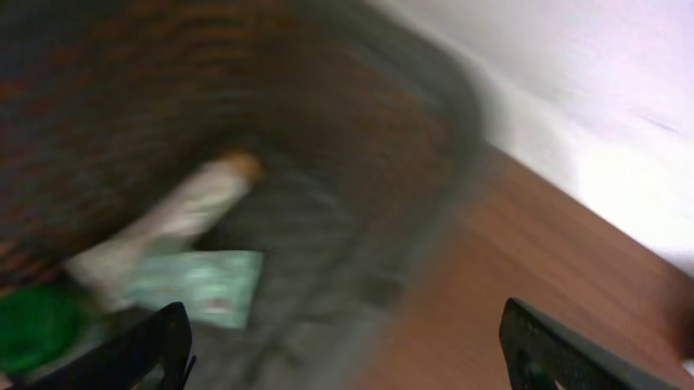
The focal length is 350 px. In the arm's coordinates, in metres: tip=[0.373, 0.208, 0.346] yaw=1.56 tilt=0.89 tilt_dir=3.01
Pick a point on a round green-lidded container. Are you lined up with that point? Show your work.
Round green-lidded container: pixel (39, 312)
Going straight down, the gripper lands at: (305, 345)
Gap right in the image: about -0.229 m
Gap up in the image: about 0.022 m
Image right, in the arm's axes = (cos(yaw), sin(yaw)) = (cos(1.56), sin(1.56)) = (0.011, 1.000)
Image up, in the arm's axes = (-sin(yaw), cos(yaw)) = (-1.000, 0.011)
Move = gap right * image right + gap up * image up = -0.229 * (0.011, 1.000) + 0.022 * (-1.000, 0.011) = (-0.025, -0.229) m
Goal = tip + move = (0.373, 0.208) + (-0.025, -0.229) = (0.348, -0.021) m
Length of the move = sqrt((-0.025)^2 + (-0.229)^2) = 0.230 m
Lined up (within 0.02 m)? 0.230 >= 0.02, so no
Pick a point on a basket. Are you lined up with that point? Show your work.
Basket: pixel (148, 82)
Going straight down, the gripper lands at: (305, 345)
Gap right in the image: about -0.159 m
Gap up in the image: about 0.215 m
Image right, in the arm's axes = (cos(yaw), sin(yaw)) = (cos(1.56), sin(1.56)) = (0.011, 1.000)
Image up, in the arm's axes = (-sin(yaw), cos(yaw)) = (-1.000, 0.011)
Move = gap right * image right + gap up * image up = -0.159 * (0.011, 1.000) + 0.215 * (-1.000, 0.011) = (-0.217, -0.157) m
Goal = tip + move = (0.373, 0.208) + (-0.217, -0.157) = (0.156, 0.051) m
Length of the move = sqrt((-0.217)^2 + (-0.157)^2) = 0.268 m
Lined up (within 0.02 m)? 0.268 >= 0.02, so no
